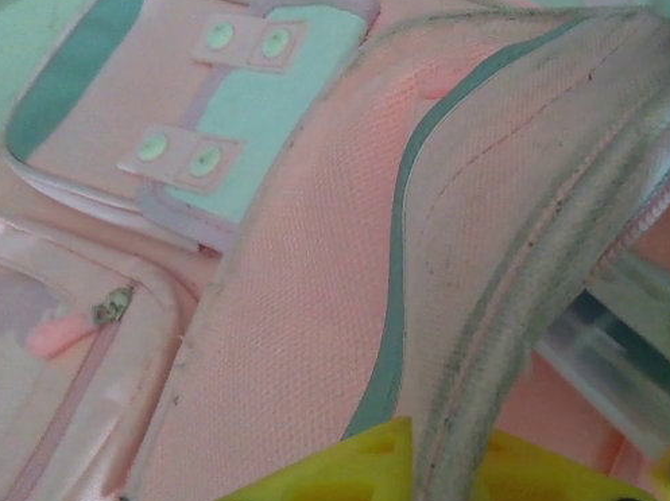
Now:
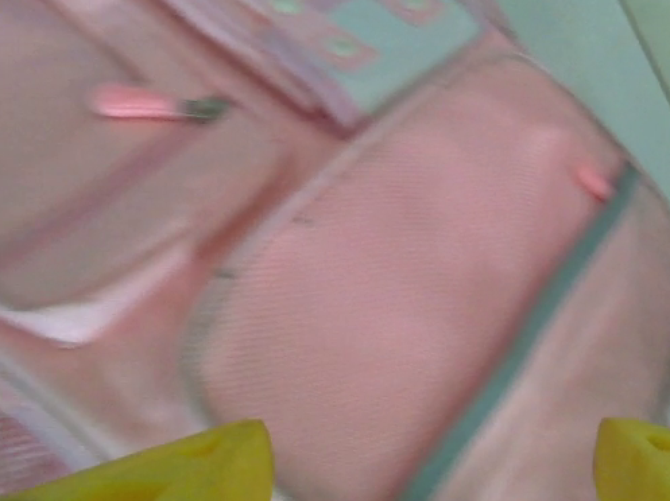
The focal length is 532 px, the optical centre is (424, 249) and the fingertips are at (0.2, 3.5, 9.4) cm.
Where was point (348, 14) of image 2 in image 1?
[215, 109]
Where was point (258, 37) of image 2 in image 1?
[134, 202]
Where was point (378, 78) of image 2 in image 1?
[249, 177]
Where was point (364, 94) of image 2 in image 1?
[235, 202]
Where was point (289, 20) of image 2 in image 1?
[158, 163]
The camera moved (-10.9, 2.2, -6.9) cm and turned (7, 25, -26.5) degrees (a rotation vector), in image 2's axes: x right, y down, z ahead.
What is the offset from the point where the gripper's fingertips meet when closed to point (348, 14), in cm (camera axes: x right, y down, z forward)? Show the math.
Same point in image 1: (215, 109)
Lens distortion: small
With the camera's turn undone = (215, 109) rotated by (-7, -25, 26.5) degrees = (0, -13)
Disparity in x = 0 - 348 = -348 px
Pixels from centre = 0 - 424 = -424 px
Depth = (focal length * move right - pixels from centre * move ahead) / disparity = (532 * (-10.9) - (-424) * (-6.9)) / (-348) = (-5798.8 - 2925.6) / (-348) = -8724.4 / (-348) = 25.1 cm
Right of the camera = (x - centre x) * depth / focal length = (348 - 424) * 25.1 / 532 = -3.6 cm
Down from the camera = (y - centre y) * depth / focal length = (14 - 249) * 25.1 / 532 = -11.1 cm
Offset = (right, down, depth) - fingertips = (-3.6, -11.1, 25.1) - (0.2, 3.5, 9.4) = (-3.8, -14.6, 15.7) cm
Is that point where the fingertips would close? no
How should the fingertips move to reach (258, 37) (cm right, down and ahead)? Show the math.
Same point in image 1: (134, 202)
Lens distortion: small
With the camera's turn undone = (134, 202) rotated by (-7, -25, 26.5) degrees = (-200, 17)
Disparity in x = -200 - 258 = -458 px
Pixels from centre = -200 - 424 = -624 px
Depth = (focal length * move right - pixels from centre * move ahead) / disparity = (532 * (-10.9) - (-624) * (-6.9)) / (-458) = (-5798.8 - 4305.6) / (-458) = -10104.4 / (-458) = 22.1 cm
Right of the camera = (x - centre x) * depth / focal length = (258 - 424) * 22.1 / 532 = -6.9 cm
Down from the camera = (y - centre y) * depth / focal length = (37 - 249) * 22.1 / 532 = -8.8 cm
Offset = (right, down, depth) - fingertips = (-6.9, -8.8, 22.1) - (0.2, 3.5, 9.4) = (-7.1, -12.3, 12.7) cm
Is that point where the fingertips would close? no
